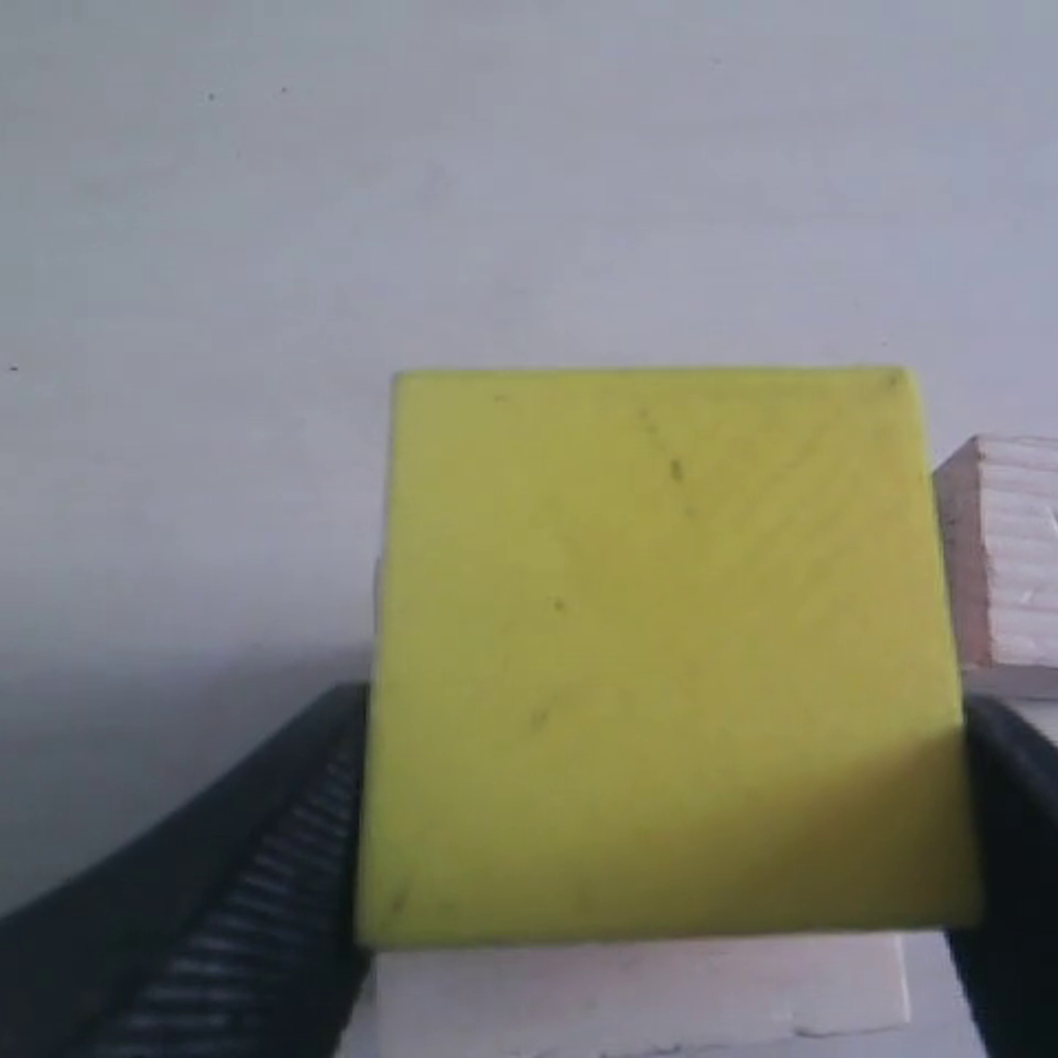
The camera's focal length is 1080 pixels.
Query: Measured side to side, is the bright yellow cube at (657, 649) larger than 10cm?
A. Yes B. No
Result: B. No
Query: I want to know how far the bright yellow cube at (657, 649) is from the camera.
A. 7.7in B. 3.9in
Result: B. 3.9in
